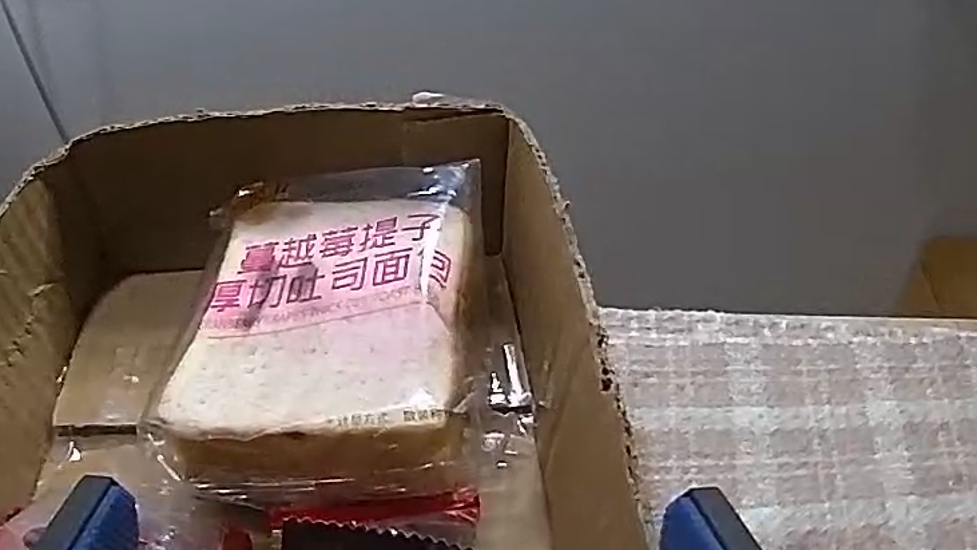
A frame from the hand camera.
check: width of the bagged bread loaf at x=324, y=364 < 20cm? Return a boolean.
true
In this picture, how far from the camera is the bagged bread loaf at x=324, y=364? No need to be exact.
The depth is 21cm.
